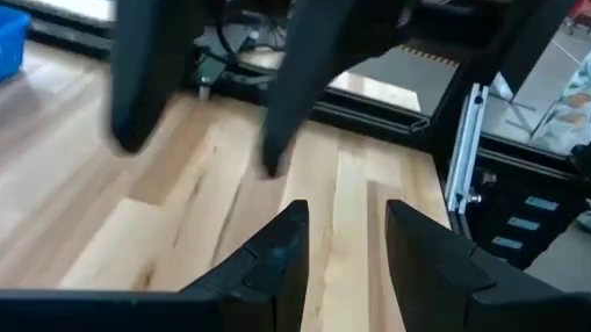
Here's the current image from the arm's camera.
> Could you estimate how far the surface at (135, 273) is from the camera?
28.1 centimeters
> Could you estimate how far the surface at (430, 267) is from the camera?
7.2 centimeters
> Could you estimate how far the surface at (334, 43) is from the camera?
8.9 centimeters
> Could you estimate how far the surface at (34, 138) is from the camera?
36.0 centimeters
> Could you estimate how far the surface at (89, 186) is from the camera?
33.2 centimeters
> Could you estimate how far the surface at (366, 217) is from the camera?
37.9 centimeters
